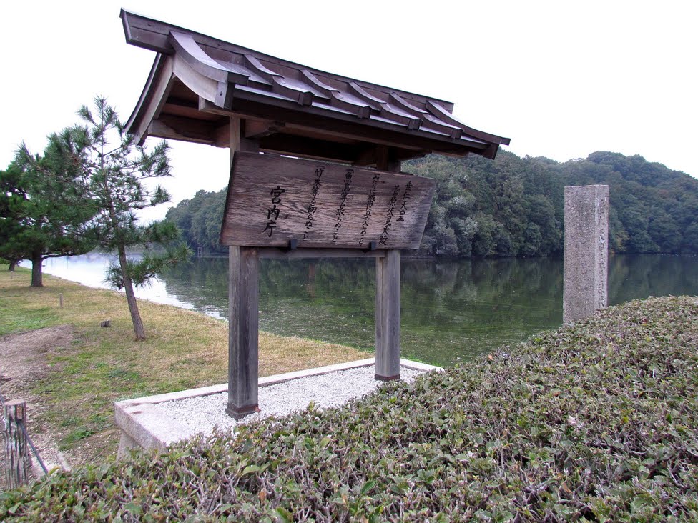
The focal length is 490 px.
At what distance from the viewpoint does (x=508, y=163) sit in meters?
40.9

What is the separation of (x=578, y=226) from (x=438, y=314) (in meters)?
8.19

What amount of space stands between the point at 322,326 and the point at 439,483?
1019 centimetres

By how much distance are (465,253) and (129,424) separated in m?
34.1

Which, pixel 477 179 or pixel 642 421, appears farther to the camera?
pixel 477 179

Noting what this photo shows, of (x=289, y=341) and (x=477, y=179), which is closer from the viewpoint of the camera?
(x=289, y=341)

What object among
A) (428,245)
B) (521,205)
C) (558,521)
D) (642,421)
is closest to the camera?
(558,521)

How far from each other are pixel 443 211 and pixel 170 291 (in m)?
19.9

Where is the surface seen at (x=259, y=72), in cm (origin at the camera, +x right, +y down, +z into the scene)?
(-61, -128, 335)

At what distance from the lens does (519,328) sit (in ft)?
39.5

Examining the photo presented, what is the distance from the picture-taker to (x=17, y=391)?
5.44 m

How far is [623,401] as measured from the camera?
77.4 inches

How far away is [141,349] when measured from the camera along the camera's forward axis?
736cm

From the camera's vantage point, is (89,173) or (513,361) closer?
(513,361)

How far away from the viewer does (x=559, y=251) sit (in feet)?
146

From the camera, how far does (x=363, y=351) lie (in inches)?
317

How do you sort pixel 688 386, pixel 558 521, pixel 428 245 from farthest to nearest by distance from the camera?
pixel 428 245 → pixel 688 386 → pixel 558 521

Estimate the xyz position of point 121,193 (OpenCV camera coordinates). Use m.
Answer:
(-3.58, -1.07, 7.77)

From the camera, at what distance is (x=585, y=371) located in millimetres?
2420

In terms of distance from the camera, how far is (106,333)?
8.48 meters

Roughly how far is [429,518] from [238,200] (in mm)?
2589

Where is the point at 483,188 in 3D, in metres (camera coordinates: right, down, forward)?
(10.26, -5.55, 37.78)

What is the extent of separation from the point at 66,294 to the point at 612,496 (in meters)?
15.5
